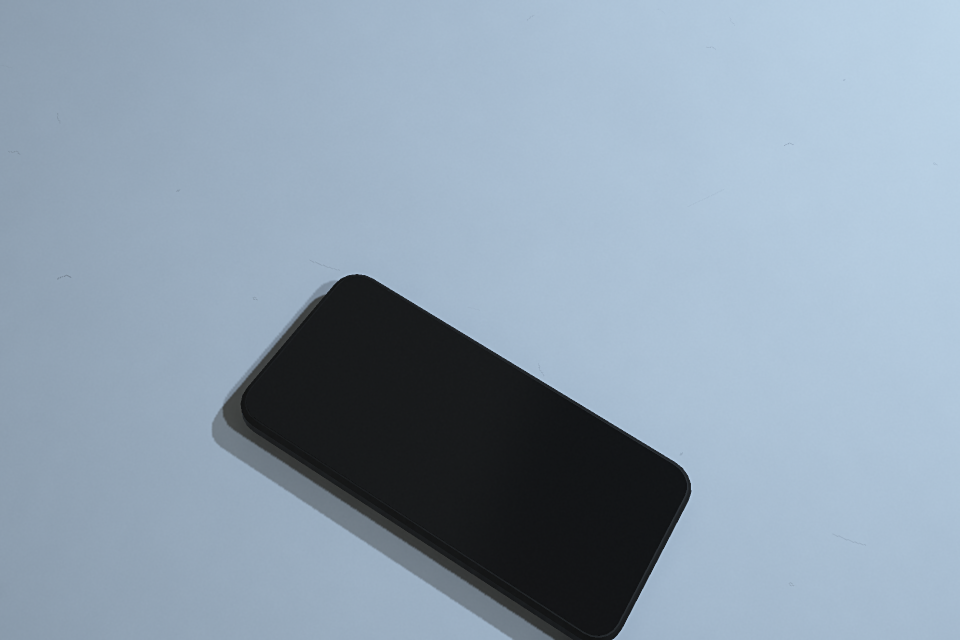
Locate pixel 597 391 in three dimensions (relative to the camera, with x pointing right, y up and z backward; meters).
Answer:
(0.041, -0.025, -0.346)

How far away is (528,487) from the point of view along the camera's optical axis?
12.46 inches

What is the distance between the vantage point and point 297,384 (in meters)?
0.32

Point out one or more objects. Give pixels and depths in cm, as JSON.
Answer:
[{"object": "phone", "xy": [471, 456], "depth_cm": 31.9}]

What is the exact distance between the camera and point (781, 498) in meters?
0.34

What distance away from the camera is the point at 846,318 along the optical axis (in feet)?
1.23

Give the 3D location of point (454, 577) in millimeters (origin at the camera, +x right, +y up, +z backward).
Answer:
(-8, -80, -308)

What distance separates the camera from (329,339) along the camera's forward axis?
1.091 ft

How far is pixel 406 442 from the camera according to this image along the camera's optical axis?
318 millimetres

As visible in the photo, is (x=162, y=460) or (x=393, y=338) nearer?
(x=162, y=460)

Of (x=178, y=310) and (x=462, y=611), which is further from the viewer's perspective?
(x=178, y=310)

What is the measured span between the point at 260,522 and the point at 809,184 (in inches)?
10.08

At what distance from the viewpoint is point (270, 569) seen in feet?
0.99

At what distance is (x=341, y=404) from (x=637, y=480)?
100mm

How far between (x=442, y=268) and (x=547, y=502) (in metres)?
0.10

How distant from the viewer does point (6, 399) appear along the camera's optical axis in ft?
1.04

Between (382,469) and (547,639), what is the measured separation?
7.3 centimetres

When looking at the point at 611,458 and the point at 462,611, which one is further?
the point at 611,458
